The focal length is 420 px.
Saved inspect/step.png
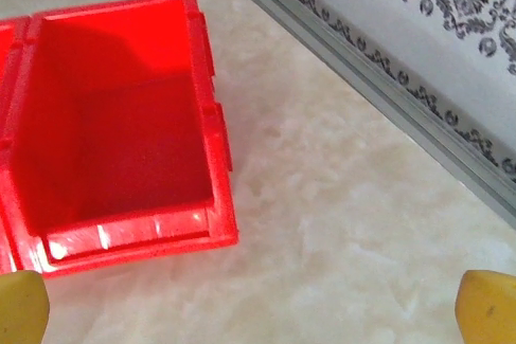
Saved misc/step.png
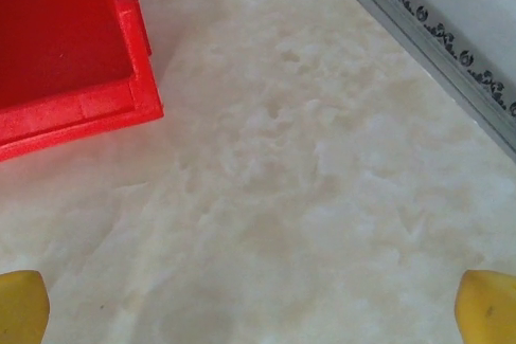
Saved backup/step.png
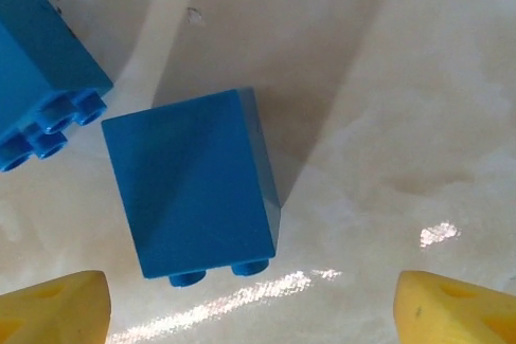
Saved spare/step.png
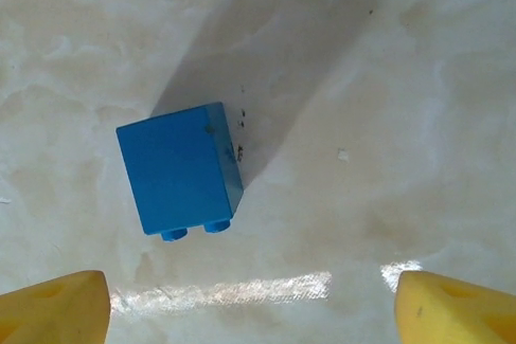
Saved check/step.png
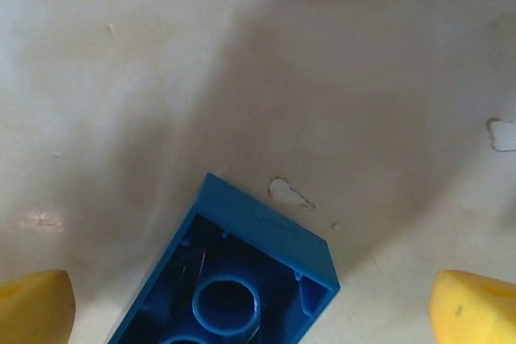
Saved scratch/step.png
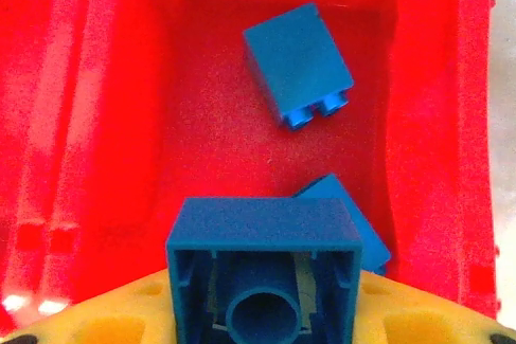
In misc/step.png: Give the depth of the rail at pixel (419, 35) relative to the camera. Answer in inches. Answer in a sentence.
The camera sees the rail at pixel (419, 35) at a depth of 14.3 inches.
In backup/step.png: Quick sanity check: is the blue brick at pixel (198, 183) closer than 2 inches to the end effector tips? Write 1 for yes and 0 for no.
1
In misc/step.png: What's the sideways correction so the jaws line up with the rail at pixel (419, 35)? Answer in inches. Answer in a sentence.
The left/right gap between the gripper fingers and the rail at pixel (419, 35) measures 5.9 inches right.
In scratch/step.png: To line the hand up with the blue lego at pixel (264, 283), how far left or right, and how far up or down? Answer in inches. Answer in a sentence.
The gripper is lined up with the blue lego at pixel (264, 283) once it moves 0.1 inches right and 0.6 inches up.
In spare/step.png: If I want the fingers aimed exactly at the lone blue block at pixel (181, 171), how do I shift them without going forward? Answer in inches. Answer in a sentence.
The planar move that aligns the end effector with the lone blue block at pixel (181, 171) is 0.9 inches left and 0.0 inches up.
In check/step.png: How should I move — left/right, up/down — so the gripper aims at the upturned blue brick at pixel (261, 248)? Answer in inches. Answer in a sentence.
Depth aside, aligning with the upturned blue brick at pixel (261, 248) needs a move of 0.1 inches right and 0.8 inches up.
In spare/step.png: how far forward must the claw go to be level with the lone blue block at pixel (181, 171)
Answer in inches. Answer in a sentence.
Moving straight along its axis, the tool tip reaches the level of the lone blue block at pixel (181, 171) after 2.0 inches.
